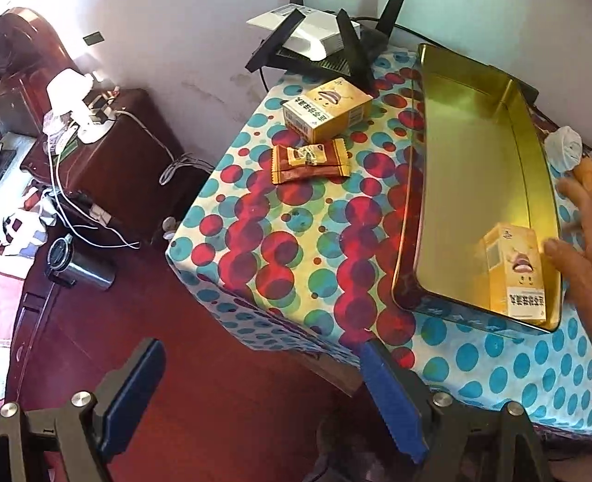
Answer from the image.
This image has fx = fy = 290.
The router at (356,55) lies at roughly 255 millimetres from the camera.
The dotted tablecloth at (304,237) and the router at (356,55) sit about 205 millimetres from each other.
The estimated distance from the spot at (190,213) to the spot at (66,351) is 1267 millimetres.
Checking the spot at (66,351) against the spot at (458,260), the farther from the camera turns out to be the spot at (66,351).
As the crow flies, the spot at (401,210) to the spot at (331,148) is 93 millimetres.
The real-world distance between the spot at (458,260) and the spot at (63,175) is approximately 908 millimetres.
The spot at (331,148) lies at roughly 279 millimetres from the camera.
